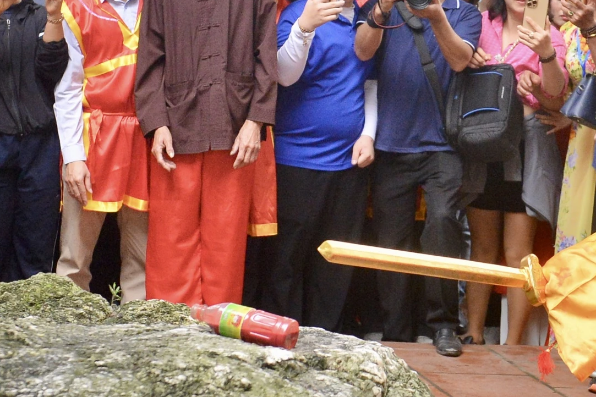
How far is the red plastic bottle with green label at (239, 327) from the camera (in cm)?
258.4
